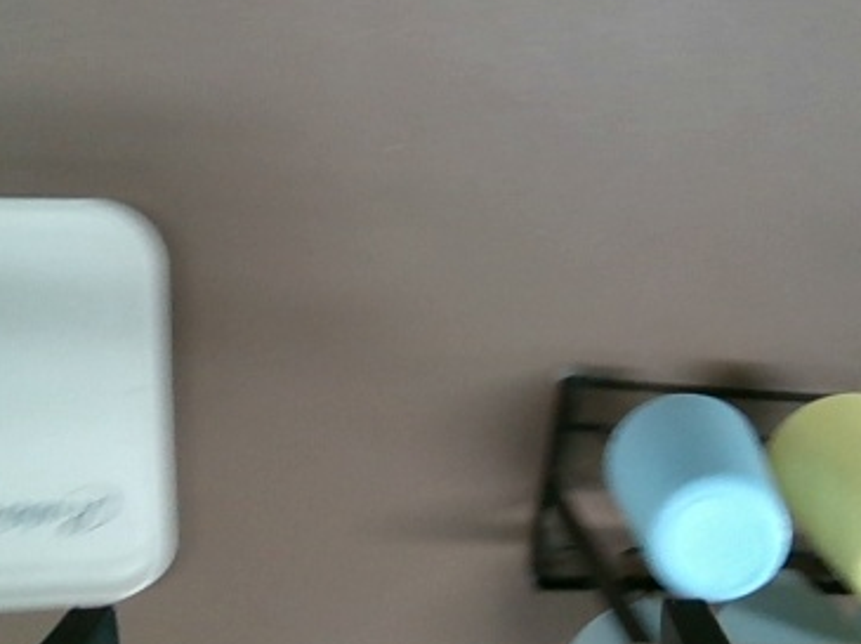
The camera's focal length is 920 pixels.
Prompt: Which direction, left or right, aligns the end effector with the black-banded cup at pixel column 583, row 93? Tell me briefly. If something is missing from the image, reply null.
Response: null

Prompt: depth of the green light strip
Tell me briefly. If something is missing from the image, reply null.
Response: null

